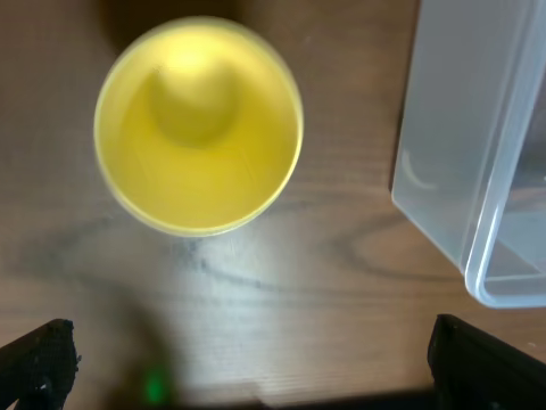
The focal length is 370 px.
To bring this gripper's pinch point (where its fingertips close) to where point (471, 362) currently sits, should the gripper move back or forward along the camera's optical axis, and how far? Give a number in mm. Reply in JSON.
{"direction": "back", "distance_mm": 21}

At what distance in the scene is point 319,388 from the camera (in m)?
0.328

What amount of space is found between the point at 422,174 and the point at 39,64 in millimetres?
221

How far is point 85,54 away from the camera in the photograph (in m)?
0.182

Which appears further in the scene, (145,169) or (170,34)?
(145,169)

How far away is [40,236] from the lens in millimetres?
214

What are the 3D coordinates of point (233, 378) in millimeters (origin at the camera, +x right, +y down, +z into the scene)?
(-32, 142, 299)

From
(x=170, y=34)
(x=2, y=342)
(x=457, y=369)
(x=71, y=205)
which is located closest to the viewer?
(x=457, y=369)

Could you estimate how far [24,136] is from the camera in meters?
0.190

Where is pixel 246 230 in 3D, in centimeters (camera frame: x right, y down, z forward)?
(-1.8, 1.7, 24.7)

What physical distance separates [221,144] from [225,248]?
0.076 metres

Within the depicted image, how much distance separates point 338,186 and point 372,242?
0.182 feet

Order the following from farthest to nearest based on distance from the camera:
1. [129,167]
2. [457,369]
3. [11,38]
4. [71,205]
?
[71,205] → [11,38] → [129,167] → [457,369]

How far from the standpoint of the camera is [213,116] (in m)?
0.207

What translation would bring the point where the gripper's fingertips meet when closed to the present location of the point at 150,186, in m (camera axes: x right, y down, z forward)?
(-0.044, -0.042, 0.059)

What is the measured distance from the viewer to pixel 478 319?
338 millimetres

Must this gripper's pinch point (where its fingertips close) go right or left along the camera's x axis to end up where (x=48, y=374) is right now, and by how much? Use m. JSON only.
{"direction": "left", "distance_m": 0.043}

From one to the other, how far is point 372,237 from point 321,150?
0.263ft

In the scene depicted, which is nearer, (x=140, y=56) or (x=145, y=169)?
(x=140, y=56)

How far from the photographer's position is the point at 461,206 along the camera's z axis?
188 mm

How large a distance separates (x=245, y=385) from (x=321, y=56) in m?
0.257

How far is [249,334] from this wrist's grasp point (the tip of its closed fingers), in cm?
20.1

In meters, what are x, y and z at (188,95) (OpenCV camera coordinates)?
(-0.047, -0.060, 0.200)

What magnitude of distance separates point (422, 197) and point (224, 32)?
160 millimetres

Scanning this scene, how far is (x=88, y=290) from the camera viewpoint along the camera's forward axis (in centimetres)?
23.6

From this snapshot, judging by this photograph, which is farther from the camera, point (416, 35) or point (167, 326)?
point (167, 326)

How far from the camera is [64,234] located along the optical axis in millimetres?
217
